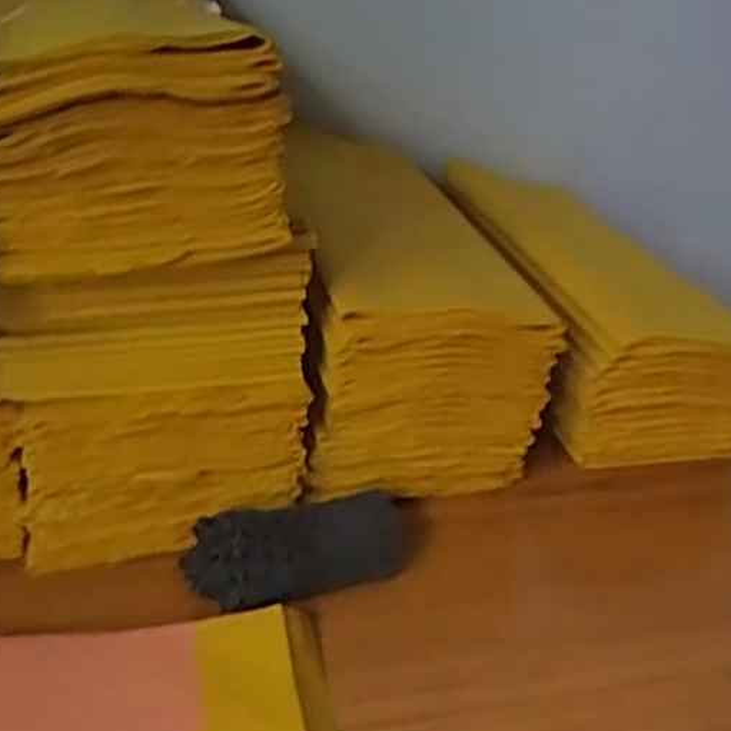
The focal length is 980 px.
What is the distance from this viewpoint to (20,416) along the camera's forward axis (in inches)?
19.13

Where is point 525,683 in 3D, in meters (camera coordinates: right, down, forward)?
(0.076, 0.149, 0.464)

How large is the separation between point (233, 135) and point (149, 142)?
0.04m

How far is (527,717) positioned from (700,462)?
0.25 m

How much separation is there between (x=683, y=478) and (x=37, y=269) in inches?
16.13

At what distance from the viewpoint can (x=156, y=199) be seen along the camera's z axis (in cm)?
43.7

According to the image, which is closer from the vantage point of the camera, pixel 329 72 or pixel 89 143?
pixel 89 143

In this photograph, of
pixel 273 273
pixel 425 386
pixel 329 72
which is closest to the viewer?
pixel 273 273

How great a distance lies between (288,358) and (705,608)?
25.7 centimetres

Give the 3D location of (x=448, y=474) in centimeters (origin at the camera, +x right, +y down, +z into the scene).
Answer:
(4.9, 6.4, 57.5)

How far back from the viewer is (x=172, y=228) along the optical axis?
0.45 meters

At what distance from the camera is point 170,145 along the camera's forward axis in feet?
1.39

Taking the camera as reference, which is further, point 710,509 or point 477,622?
point 710,509

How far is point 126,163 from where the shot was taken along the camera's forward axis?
0.42 m

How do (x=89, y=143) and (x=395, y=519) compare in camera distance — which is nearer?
(x=89, y=143)

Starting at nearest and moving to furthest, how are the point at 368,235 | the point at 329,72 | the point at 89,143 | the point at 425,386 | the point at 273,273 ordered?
the point at 89,143 → the point at 273,273 → the point at 425,386 → the point at 368,235 → the point at 329,72

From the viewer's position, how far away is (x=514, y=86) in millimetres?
612

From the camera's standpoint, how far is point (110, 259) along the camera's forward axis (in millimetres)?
439

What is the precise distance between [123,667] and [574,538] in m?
0.26

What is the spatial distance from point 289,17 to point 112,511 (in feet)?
1.20

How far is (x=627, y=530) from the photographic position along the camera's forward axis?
0.57 meters

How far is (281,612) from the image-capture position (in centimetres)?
46.5

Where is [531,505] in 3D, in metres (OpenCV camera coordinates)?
(0.099, 0.083, 0.580)
